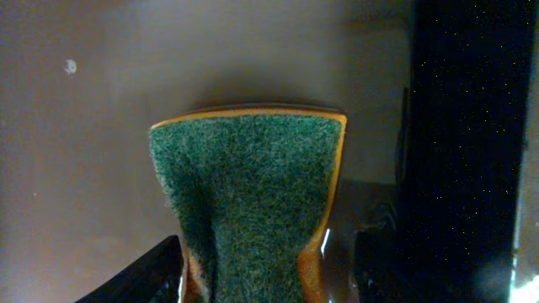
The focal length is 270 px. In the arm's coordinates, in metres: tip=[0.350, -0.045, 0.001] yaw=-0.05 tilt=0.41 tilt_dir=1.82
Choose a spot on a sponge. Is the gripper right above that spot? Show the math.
Sponge: at (248, 160)
Where the gripper would land: (267, 248)
Error right in the picture ≈ -0.006 m
Error up in the picture ≈ 0.032 m
Picture right, in the arm's axes = (cos(yaw), sin(yaw)) = (cos(-0.05), sin(-0.05)) = (0.999, -0.050)
Picture up, in the arm's axes = (-sin(yaw), cos(yaw)) = (0.050, 0.999)
Move = error right × picture right + error up × picture up = -0.006 × (0.999, -0.050) + 0.032 × (0.050, 0.999) = (-0.004, 0.032) m
New position = tip + move = (0.350, -0.045) + (-0.004, 0.032) = (0.346, -0.013) m
Distance to move = √((-0.004)² + 0.032²) = 0.032 m
Lined up (within 0.02 m)? 0.032 ≥ 0.02, so no
